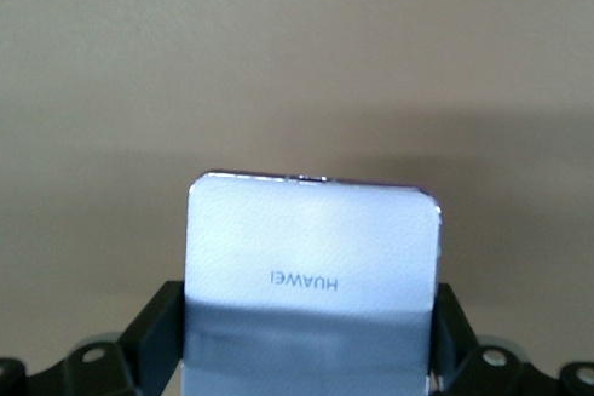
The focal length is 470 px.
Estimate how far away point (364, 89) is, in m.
0.276
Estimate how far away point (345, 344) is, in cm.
13.2
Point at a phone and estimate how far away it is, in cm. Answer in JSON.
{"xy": [311, 273], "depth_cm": 13.3}
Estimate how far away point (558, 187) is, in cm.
28.3
